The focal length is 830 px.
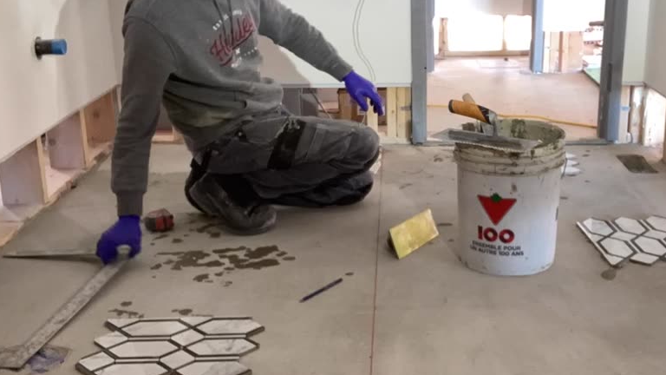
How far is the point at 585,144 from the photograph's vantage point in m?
3.68

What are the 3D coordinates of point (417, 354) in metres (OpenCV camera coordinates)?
(0.20, 0.40, 2.00)

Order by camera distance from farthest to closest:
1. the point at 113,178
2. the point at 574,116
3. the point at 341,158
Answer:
the point at 574,116
the point at 341,158
the point at 113,178

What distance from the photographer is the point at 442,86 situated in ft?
16.1

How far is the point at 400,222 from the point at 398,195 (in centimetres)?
28

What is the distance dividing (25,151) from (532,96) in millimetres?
2700

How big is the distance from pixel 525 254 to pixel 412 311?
395 mm

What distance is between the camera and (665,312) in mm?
2139

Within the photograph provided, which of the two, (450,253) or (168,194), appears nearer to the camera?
(450,253)

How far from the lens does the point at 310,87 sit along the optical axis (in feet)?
12.1

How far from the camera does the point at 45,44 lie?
292cm

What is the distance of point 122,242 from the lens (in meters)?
2.50

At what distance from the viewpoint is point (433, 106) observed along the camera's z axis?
175 inches

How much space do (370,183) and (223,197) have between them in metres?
0.57

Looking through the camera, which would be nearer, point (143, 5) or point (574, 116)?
point (143, 5)

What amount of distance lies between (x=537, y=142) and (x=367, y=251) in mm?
668

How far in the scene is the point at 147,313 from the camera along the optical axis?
227 cm

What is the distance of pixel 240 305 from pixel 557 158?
960 mm

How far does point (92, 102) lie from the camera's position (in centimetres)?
364

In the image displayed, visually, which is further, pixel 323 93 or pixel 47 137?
pixel 323 93

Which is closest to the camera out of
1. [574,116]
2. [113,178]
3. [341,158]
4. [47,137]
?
[113,178]

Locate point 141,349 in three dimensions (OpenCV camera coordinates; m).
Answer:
(-0.46, 0.39, 2.07)

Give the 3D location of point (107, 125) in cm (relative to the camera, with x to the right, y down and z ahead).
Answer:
(-100, -28, 380)
